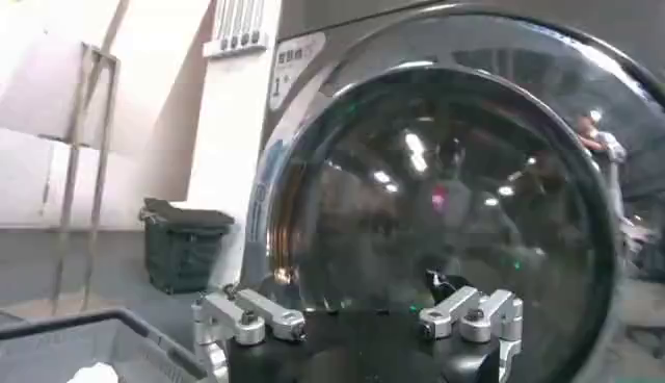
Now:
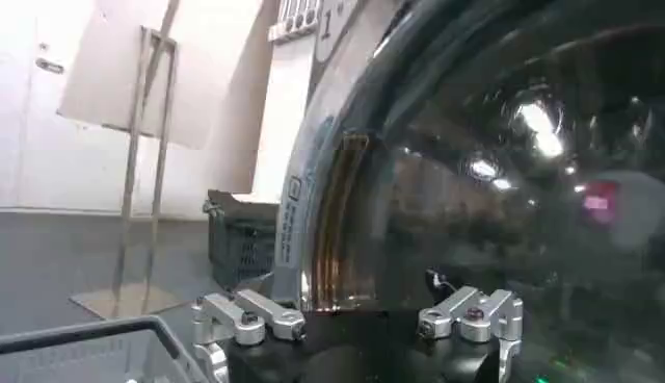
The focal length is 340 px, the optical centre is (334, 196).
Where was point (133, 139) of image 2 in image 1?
[73, 150]
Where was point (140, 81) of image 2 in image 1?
[81, 95]
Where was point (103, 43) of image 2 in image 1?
[42, 57]
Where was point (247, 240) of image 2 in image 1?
[188, 245]
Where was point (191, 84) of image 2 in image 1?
[131, 98]
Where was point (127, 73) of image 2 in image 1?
[66, 86]
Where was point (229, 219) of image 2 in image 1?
[170, 225]
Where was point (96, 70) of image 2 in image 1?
[34, 83]
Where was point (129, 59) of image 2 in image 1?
[69, 74]
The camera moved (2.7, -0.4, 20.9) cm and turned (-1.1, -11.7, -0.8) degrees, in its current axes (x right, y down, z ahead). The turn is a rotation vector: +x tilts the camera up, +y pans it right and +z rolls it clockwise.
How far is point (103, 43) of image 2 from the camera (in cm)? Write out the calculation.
Match in image 1: (42, 57)
Lens distortion: small
With the camera's turn undone = (42, 57) rotated by (1.1, 11.7, 0.8) degrees = (146, 65)
Parallax in x = 146 - 103 = 43 px
Pixels from centre = 146 - 334 = -188 px
Depth = (focal length × move right - pixels from centre × move ahead) / parallax = (340 × 2.7 - (-188) × 20.9) / 43 = (918 - (-3929.2)) / 43 = 4847.2 / 43 = 112.7 cm
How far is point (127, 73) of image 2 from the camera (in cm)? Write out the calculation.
Match in image 1: (66, 86)
Lens distortion: small
With the camera's turn undone = (66, 86) rotated by (1.1, 11.7, 0.8) degrees = (164, 90)
Parallax in x = 164 - 127 = 37 px
Pixels from centre = 164 - 334 = -170 px
Depth = (focal length × move right - pixels from centre × move ahead) / parallax = (340 × 2.7 - (-170) × 20.9) / 37 = (918 - (-3553)) / 37 = 4471 / 37 = 120.8 cm
